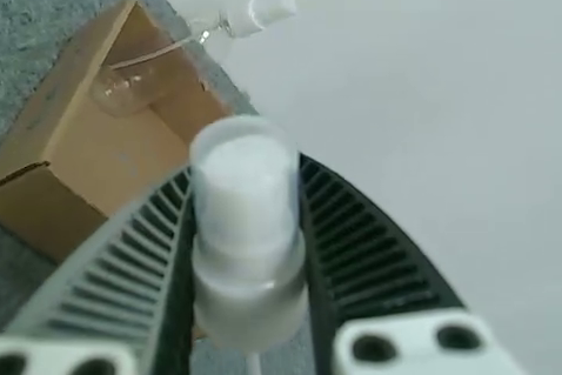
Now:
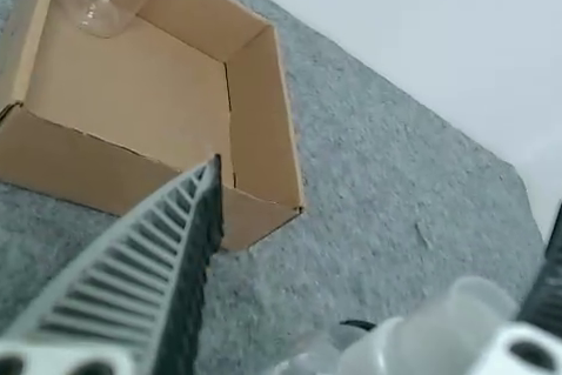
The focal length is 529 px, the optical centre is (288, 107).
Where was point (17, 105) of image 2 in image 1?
[44, 164]
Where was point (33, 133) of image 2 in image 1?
[44, 190]
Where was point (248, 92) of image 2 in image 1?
hidden
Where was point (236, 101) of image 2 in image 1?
hidden
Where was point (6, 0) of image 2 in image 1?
[46, 63]
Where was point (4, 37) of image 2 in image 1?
[37, 95]
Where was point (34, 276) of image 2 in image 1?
out of view
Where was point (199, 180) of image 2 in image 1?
on the gripper
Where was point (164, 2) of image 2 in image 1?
[173, 99]
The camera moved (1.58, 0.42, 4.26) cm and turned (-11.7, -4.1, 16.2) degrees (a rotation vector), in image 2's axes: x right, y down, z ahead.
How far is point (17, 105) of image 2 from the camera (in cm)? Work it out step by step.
Match in image 1: (44, 164)
Lens distortion: small
Without the rotation = (44, 164) rotated by (11.7, 4.1, -16.2) degrees = (100, 115)
Parallax in x = 100 - 17 = 83 px
Pixels from centre = 100 - 288 = -188 px
Depth = (focal length * move right - pixels from centre * move ahead) / parallax = (529 * 1.58 - (-188) * 4.26) / 83 = (835.82 - (-800.88)) / 83 = 1636.7 / 83 = 19.7 cm
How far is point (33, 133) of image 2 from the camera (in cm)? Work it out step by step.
Match in image 1: (44, 190)
Lens distortion: small
Without the rotation = (44, 190) rotated by (11.7, 4.1, -16.2) degrees = (109, 138)
Parallax in x = 109 - 33 = 76 px
Pixels from centre = 109 - 288 = -179 px
Depth = (focal length * move right - pixels from centre * move ahead) / parallax = (529 * 1.58 - (-179) * 4.26) / 76 = (835.82 - (-762.54)) / 76 = 1598.36 / 76 = 21.0 cm
